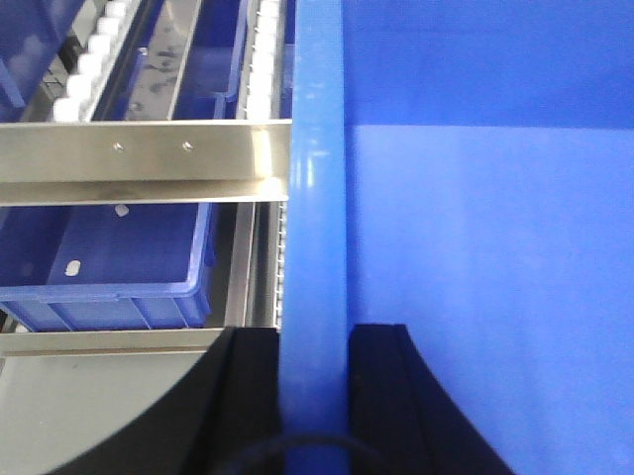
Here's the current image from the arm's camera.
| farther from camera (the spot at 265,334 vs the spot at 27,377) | The spot at 27,377. |
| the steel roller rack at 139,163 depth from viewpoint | 0.405 m. |
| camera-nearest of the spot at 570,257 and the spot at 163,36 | The spot at 570,257. |
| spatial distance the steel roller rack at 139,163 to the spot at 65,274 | 0.685 m. |
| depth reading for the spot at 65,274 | 0.978 m. |
